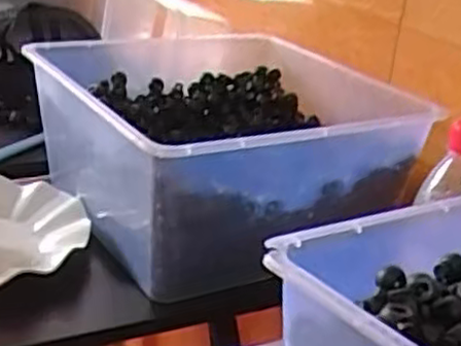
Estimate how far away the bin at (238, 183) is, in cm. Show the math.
Opposite edges: (43, 132), (445, 114)
Actual size ≈ 40.3 cm
Size in the image = √((445 - 43)² + (132 - 114)²) = 402 px
Focal length ≈ 750 px
Depth = focal length · actual size / size in the image = 750 · 40.3 / 402 = 75.2 cm
